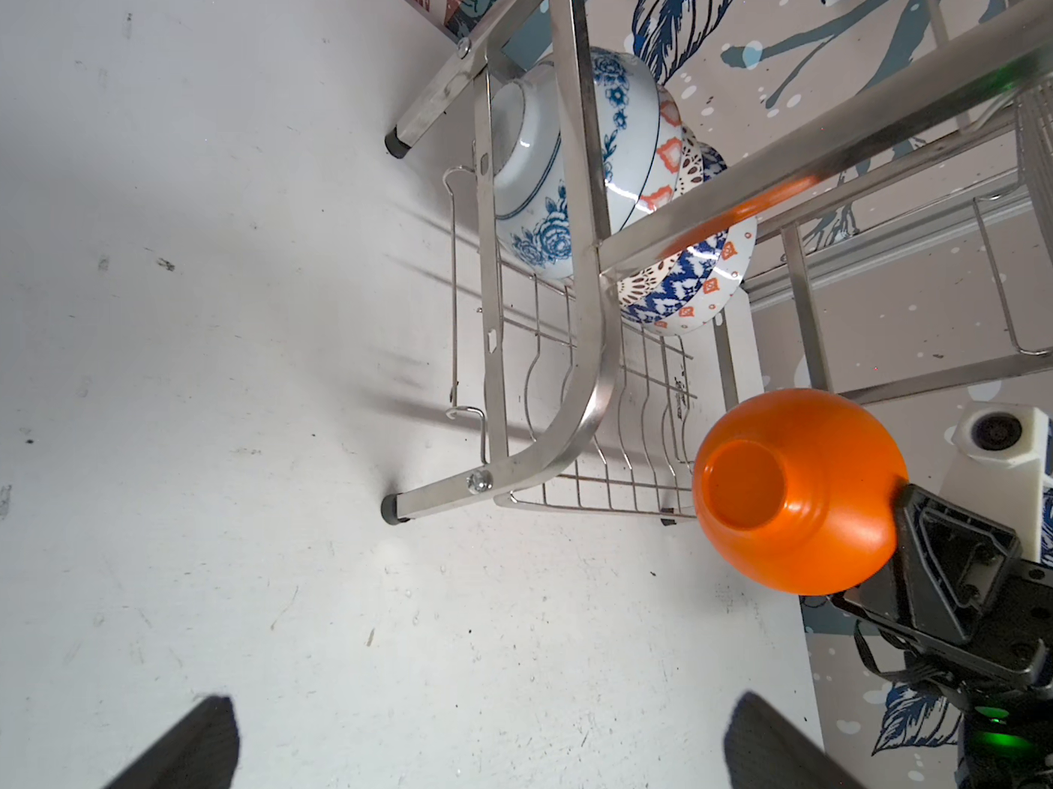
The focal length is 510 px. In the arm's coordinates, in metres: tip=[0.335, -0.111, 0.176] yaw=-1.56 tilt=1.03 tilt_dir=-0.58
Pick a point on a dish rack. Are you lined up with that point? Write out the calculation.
Dish rack: pixel (979, 72)
Going straight down, the gripper lands at: (201, 663)
Offset right in the image ≈ 0.073 m
Offset up in the image ≈ 0.127 m
Image right, in the arm's axes = (cos(yaw), sin(yaw)) = (cos(-1.56), sin(-1.56)) = (0.011, -1.000)
Image up, in the arm's axes = (-sin(yaw), cos(yaw)) = (1.000, 0.011)
Move = offset right * image right + offset up * image up = 0.073 * (0.011, -1.000) + 0.127 * (1.000, 0.011) = (0.128, -0.072) m
Target = tip + move = (0.335, -0.111) + (0.128, -0.072) = (0.463, -0.183) m
Distance to move = sqrt(0.128^2 + (-0.072)^2) = 0.147 m
Lined up (within 0.02 m)? 0.147 >= 0.02, so no
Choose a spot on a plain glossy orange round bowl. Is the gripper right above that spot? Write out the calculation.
Plain glossy orange round bowl: pixel (799, 481)
Going straight down, the gripper lands at: (201, 663)
Offset right in the image ≈ 0.216 m
Offset up in the image ≈ 0.074 m
Image right, in the arm's axes = (cos(yaw), sin(yaw)) = (cos(-1.56), sin(-1.56)) = (0.011, -1.000)
Image up, in the arm's axes = (-sin(yaw), cos(yaw)) = (1.000, 0.011)
Move = offset right * image right + offset up * image up = 0.216 * (0.011, -1.000) + 0.074 * (1.000, 0.011) = (0.076, -0.215) m
Target = tip + move = (0.335, -0.111) + (0.076, -0.215) = (0.411, -0.326) m
Distance to move = sqrt(0.076^2 + (-0.215)^2) = 0.228 m
Lined up (within 0.02 m)? 0.228 >= 0.02, so no
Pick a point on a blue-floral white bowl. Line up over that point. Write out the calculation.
Blue-floral white bowl: pixel (639, 134)
Going straight down, the gripper lands at: (201, 663)
Offset right in the image ≈ 0.115 m
Offset up in the image ≈ 0.220 m
Image right, in the arm's axes = (cos(yaw), sin(yaw)) = (cos(-1.56), sin(-1.56)) = (0.011, -1.000)
Image up, in the arm's axes = (-sin(yaw), cos(yaw)) = (1.000, 0.011)
Move = offset right * image right + offset up * image up = 0.115 * (0.011, -1.000) + 0.220 * (1.000, 0.011) = (0.221, -0.113) m
Target = tip + move = (0.335, -0.111) + (0.221, -0.113) = (0.556, -0.224) m
Distance to move = sqrt(0.221^2 + (-0.113)^2) = 0.248 m
Lined up before moving (within 0.02 m)? 0.248 >= 0.02, so no
